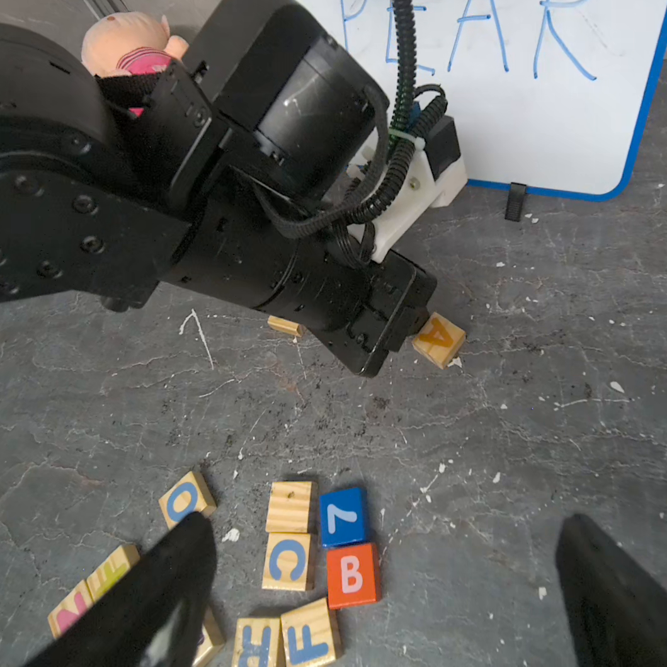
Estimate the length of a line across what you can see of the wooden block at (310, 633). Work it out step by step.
Real span ~ 3.2 cm
Opposite edges: (284, 638), (337, 629)
Span in the image = sqrt((337 - 284)**2 + (638 - 629)**2) = 54 px
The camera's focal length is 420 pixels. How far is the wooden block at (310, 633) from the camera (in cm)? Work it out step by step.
Distance = focal length * real span / span in the image = 420 * 3.2 / 54 = 24.9 cm
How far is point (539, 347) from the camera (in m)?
0.317
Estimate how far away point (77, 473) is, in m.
0.350
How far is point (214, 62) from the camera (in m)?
0.152
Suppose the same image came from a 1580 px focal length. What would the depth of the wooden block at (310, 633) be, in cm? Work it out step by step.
Distance = focal length * real span / span in the image = 1580 * 3.2 / 54 = 93.6 cm
